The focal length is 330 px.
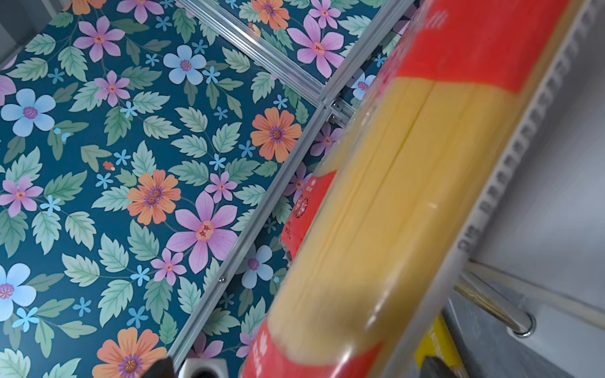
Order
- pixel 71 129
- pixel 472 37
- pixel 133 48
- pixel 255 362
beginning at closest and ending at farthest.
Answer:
pixel 472 37, pixel 255 362, pixel 71 129, pixel 133 48

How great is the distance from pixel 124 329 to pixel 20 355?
15.7cm

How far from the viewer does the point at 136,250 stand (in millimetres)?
609

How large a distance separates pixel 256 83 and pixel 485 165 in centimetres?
71.1

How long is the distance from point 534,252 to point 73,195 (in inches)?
27.61

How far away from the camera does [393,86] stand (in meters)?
0.113

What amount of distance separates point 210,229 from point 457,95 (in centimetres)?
61.8

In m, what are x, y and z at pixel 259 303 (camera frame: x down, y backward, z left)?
(0.218, -0.663, 0.087)

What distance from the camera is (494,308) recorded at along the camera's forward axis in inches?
15.41

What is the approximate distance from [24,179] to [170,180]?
0.818ft

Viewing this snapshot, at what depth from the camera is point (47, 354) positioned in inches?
21.19

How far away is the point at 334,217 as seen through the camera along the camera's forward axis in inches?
4.71

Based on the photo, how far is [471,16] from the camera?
9.4 centimetres

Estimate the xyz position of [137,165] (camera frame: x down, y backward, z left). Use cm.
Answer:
(-4.4, -63.8, 32.6)

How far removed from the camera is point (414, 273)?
8.8 centimetres

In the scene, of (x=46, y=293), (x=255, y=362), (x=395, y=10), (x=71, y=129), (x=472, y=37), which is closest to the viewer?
(x=472, y=37)

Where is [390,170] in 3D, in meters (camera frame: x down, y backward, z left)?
(-0.005, -0.101, -0.027)

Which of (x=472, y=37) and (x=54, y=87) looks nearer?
(x=472, y=37)

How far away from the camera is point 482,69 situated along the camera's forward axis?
0.086 metres

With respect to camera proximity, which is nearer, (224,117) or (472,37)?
(472,37)

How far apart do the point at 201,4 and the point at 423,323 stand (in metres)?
0.780

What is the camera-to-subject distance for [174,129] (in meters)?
0.671

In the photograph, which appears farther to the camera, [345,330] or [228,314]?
[228,314]
